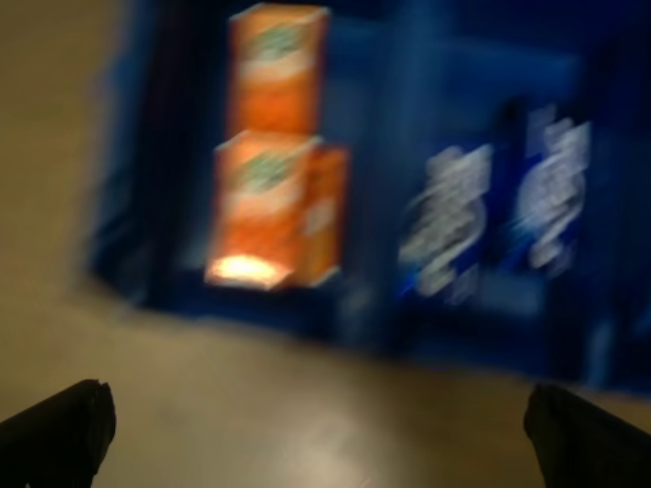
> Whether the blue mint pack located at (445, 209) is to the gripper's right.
yes
